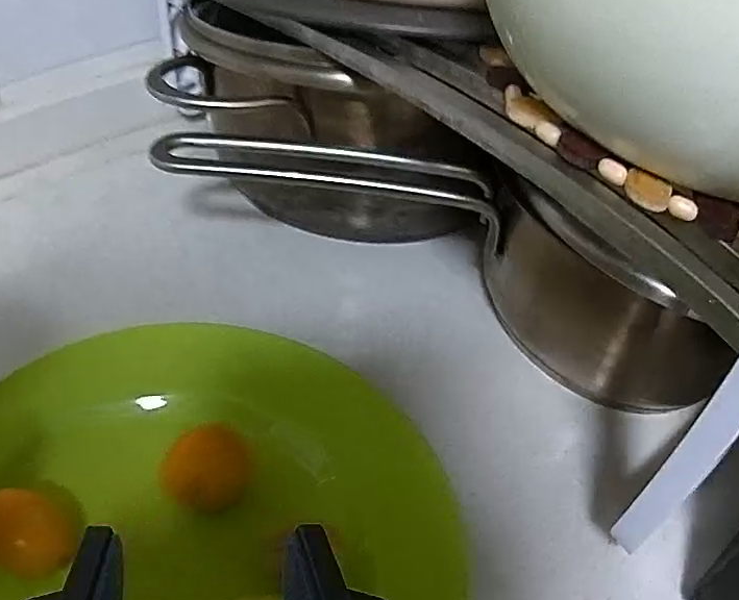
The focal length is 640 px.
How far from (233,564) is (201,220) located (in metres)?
0.21

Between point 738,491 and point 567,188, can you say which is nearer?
point 567,188

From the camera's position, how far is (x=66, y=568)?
0.652ft

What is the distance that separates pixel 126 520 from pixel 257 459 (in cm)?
5.7

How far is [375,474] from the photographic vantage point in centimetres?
23.7

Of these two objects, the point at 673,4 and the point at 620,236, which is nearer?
the point at 673,4

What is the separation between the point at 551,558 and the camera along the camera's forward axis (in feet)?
0.77

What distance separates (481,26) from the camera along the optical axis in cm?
25.8

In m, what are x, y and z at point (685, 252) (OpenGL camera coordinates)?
(0.095, 0.016, -0.175)

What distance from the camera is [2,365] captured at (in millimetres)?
271

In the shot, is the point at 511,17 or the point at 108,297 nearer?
the point at 511,17

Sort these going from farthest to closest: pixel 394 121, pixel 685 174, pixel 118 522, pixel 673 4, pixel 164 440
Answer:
pixel 394 121
pixel 164 440
pixel 118 522
pixel 685 174
pixel 673 4

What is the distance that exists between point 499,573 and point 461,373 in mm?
99

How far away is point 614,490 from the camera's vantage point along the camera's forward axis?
0.26 meters

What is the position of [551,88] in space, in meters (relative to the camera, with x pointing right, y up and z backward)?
(0.062, 0.068, -0.196)

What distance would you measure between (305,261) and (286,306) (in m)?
0.04

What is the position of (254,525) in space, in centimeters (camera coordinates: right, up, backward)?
(-4.0, -8.3, -22.5)

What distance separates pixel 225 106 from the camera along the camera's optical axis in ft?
0.95

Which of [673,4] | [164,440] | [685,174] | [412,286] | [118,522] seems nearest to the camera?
[673,4]

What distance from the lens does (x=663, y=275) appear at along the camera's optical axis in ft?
0.58

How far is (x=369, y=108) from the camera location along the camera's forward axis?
29.6 centimetres

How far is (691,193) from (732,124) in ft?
0.12

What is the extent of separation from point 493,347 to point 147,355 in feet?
0.54
